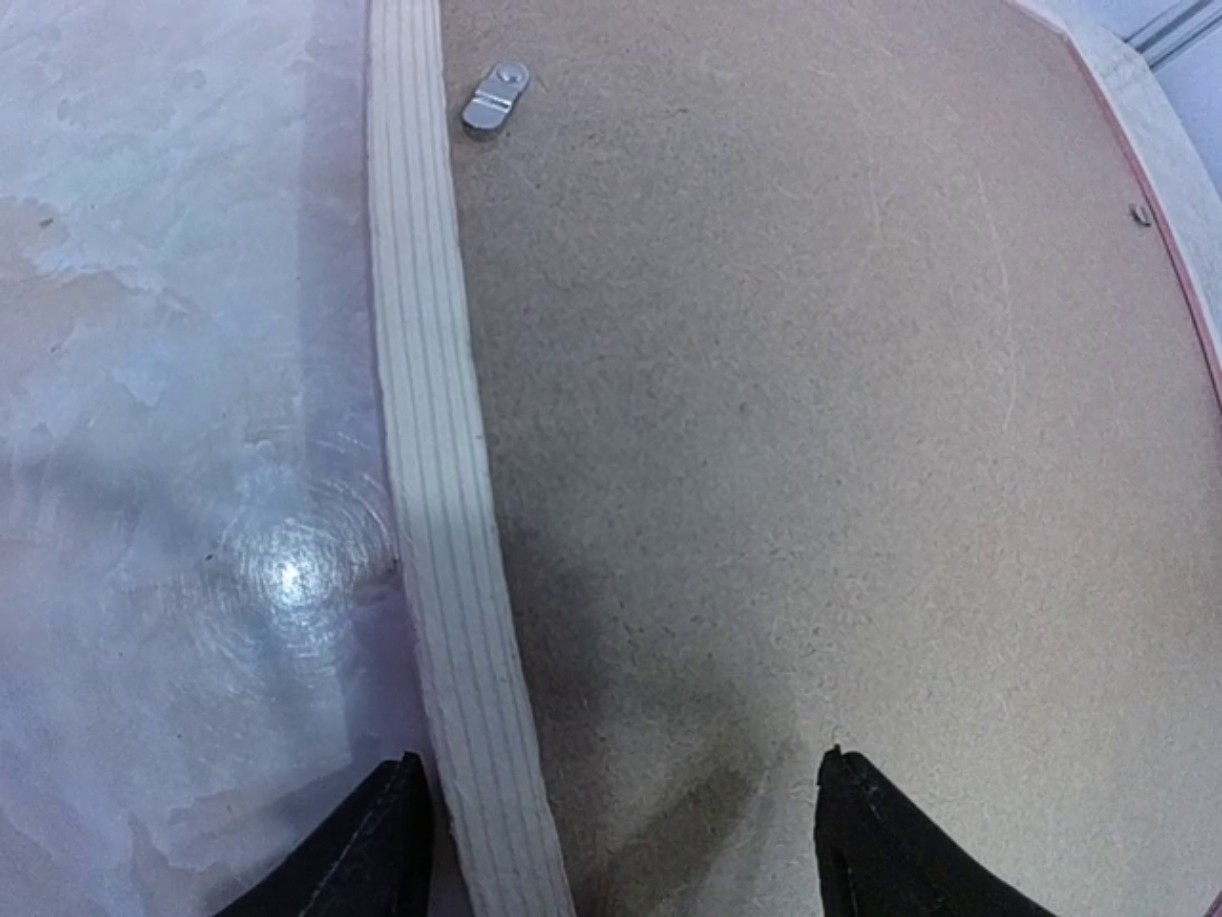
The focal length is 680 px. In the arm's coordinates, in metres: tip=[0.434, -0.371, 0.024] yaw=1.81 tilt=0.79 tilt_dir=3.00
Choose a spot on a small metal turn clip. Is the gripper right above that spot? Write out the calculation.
Small metal turn clip: pixel (495, 96)
Where the gripper would land: (606, 785)
Gap right in the image ≈ -0.024 m
Gap up in the image ≈ 0.129 m
Image right, in the arm's axes = (cos(yaw), sin(yaw)) = (cos(1.81), sin(1.81)) = (-0.237, 0.972)
Image up, in the arm's axes = (-sin(yaw), cos(yaw)) = (-0.972, -0.237)
Move = gap right × image right + gap up × image up = -0.024 × (-0.237, 0.972) + 0.129 × (-0.972, -0.237) = (-0.120, -0.054) m
Target = tip + move = (0.434, -0.371) + (-0.120, -0.054) = (0.314, -0.425) m
Length of the move = √((-0.120)² + (-0.054)²) = 0.132 m
Lined up (within 0.02 m)? 0.132 ≥ 0.02, so no
